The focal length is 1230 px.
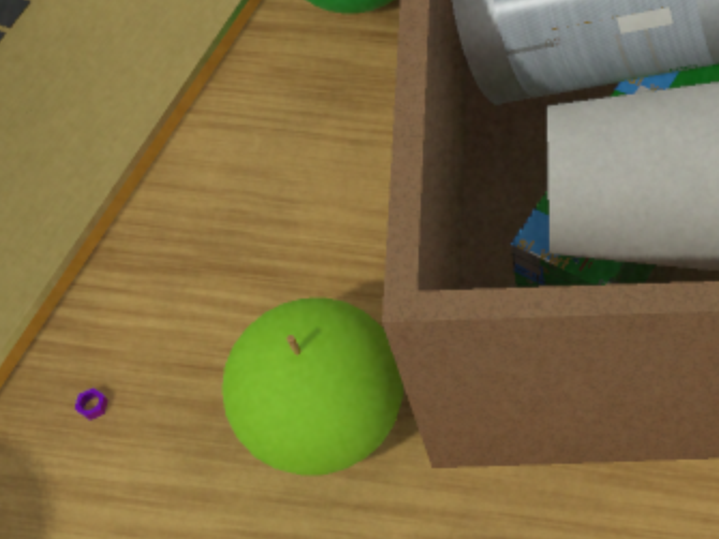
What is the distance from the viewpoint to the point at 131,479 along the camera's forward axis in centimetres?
46.5

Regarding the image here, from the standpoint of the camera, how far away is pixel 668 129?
14.78 inches

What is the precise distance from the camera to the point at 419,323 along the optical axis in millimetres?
343

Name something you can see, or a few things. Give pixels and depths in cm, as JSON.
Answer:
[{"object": "cup", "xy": [692, 177], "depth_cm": 37.0}]

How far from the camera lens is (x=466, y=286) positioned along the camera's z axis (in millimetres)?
476
